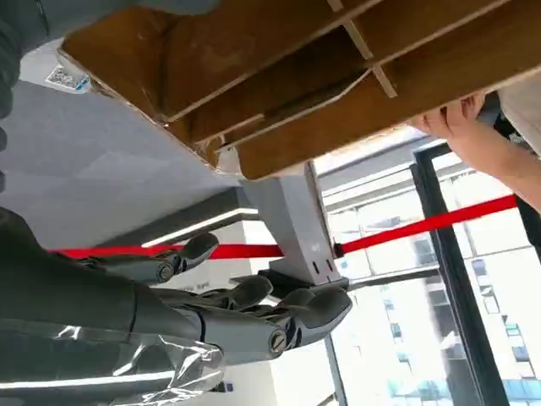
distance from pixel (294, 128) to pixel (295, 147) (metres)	0.011
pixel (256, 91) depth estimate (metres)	0.187
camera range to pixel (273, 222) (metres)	1.334
